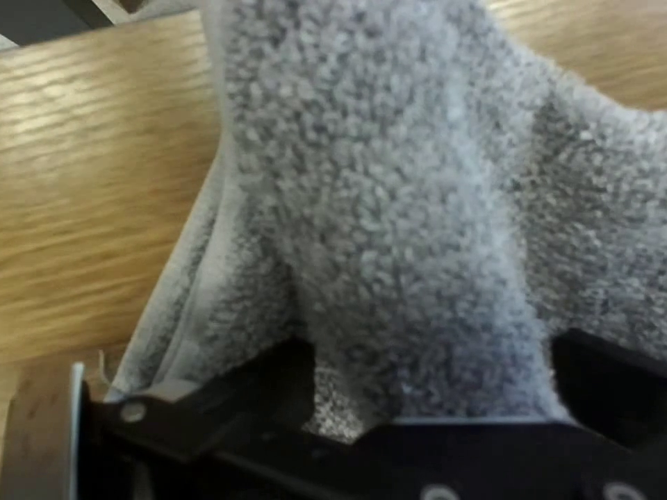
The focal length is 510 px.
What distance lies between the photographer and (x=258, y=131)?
0.359 feet

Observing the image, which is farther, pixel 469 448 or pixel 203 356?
pixel 203 356

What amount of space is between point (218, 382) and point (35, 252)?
0.060 metres

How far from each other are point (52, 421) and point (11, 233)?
0.059 meters

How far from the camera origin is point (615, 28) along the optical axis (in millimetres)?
132

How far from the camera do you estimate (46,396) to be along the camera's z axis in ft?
0.298

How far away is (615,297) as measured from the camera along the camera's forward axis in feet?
0.424

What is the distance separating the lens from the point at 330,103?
4.18 inches

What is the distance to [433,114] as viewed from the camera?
0.362 ft

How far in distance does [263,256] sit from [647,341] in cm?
9.8

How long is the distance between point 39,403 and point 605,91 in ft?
0.481

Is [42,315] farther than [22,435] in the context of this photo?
Yes

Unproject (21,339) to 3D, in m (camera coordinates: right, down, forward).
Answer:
(-0.078, 0.022, 0.126)

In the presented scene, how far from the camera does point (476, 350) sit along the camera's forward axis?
0.113 metres

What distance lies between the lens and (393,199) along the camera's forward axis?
10.8 cm

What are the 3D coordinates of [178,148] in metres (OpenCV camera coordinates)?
(-0.039, -0.025, 0.127)

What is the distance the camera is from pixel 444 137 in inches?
4.37

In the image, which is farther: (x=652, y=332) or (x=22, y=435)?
(x=652, y=332)

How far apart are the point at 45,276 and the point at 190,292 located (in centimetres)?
3.6

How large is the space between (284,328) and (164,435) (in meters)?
0.043

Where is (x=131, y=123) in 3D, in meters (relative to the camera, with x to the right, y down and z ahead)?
(-0.049, -0.031, 0.124)
